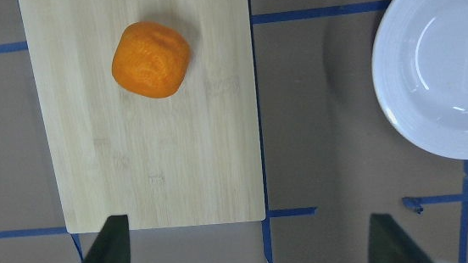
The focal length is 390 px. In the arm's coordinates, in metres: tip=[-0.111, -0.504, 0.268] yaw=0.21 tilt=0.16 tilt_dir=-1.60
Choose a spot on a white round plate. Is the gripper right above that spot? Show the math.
White round plate: at (428, 48)
Spot straight below the gripper: (235, 70)
Error right in the image: about 0.206 m
Error up in the image: about 0.023 m
Image right, in the arm's axes = (cos(yaw), sin(yaw)) = (cos(0.21), sin(0.21)) = (0.978, 0.208)
Image up, in the arm's axes = (-sin(yaw), cos(yaw)) = (-0.208, 0.978)
Move = error right * image right + error up * image up = 0.206 * (0.978, 0.208) + 0.023 * (-0.208, 0.978) = (0.197, 0.065) m
Goal = tip + move = (-0.111, -0.504) + (0.197, 0.065) = (0.086, -0.439) m
Distance to move = sqrt(0.197^2 + 0.065^2) = 0.207 m
Lined up (within 0.02 m)? 0.207 >= 0.02, so no
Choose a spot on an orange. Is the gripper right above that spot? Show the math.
Orange: at (151, 58)
Spot straight below the gripper: (235, 70)
Error right in the image: about -0.079 m
Error up in the image: about 0.026 m
Image right, in the arm's axes = (cos(yaw), sin(yaw)) = (cos(0.21), sin(0.21)) = (0.978, 0.208)
Image up, in the arm's axes = (-sin(yaw), cos(yaw)) = (-0.208, 0.978)
Move = error right * image right + error up * image up = -0.079 * (0.978, 0.208) + 0.026 * (-0.208, 0.978) = (-0.083, 0.009) m
Goal = tip + move = (-0.111, -0.504) + (-0.083, 0.009) = (-0.194, -0.495) m
Distance to move = sqrt((-0.083)^2 + 0.009^2) = 0.083 m
Lined up (within 0.02 m)? 0.083 >= 0.02, so no
